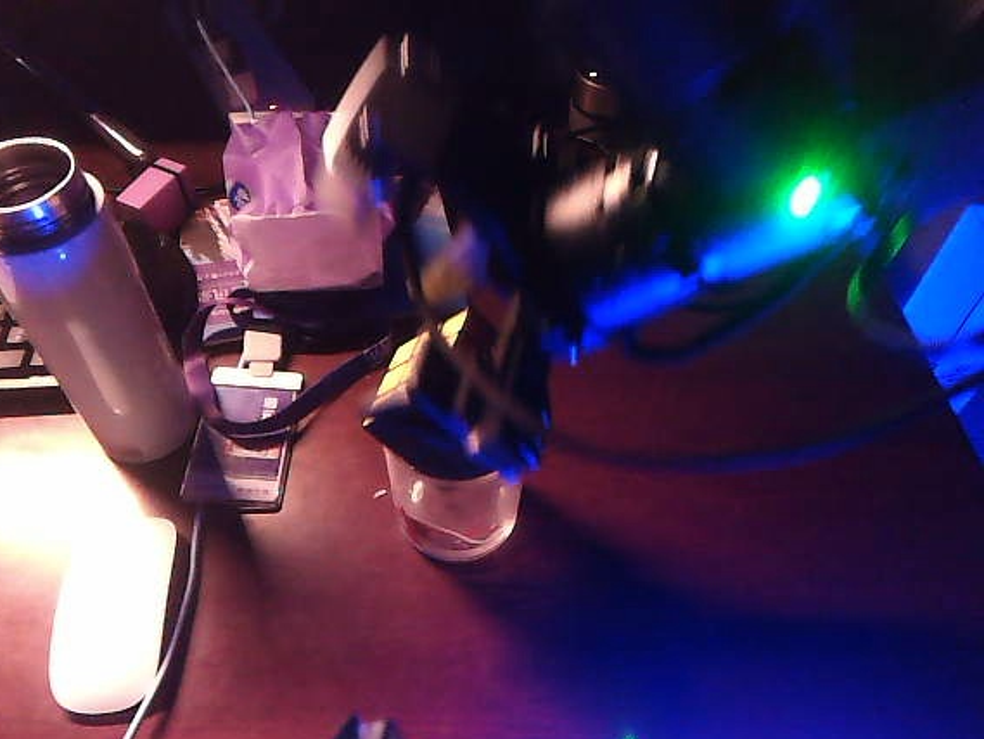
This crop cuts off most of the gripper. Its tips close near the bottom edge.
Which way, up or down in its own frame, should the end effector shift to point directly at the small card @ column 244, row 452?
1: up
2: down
2
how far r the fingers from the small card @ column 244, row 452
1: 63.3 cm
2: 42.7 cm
2
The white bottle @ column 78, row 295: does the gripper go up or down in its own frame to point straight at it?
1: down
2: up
1
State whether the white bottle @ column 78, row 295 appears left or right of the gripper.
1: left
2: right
1
